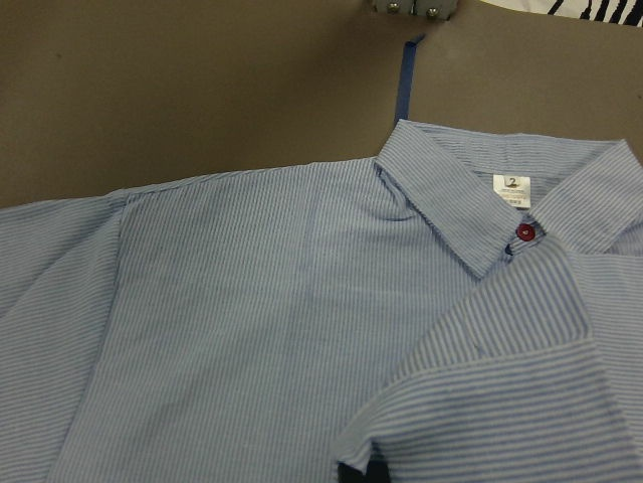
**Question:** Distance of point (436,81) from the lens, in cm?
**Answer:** ~36.7 centimetres.

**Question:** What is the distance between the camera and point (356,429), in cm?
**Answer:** ~23.6 centimetres.

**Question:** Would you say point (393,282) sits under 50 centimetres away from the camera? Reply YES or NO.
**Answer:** YES.

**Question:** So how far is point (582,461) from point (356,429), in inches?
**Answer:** ~4.0 inches.

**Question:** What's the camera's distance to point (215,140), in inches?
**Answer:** ~13.4 inches.

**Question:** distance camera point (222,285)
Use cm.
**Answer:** ~29.2 centimetres.

